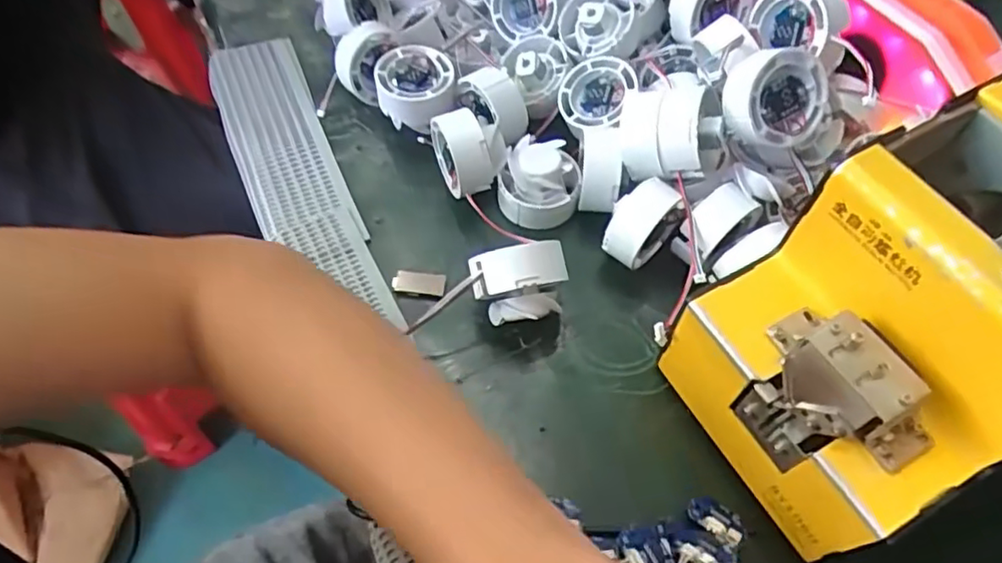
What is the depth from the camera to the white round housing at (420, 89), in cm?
43.9
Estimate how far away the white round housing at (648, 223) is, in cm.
38.2
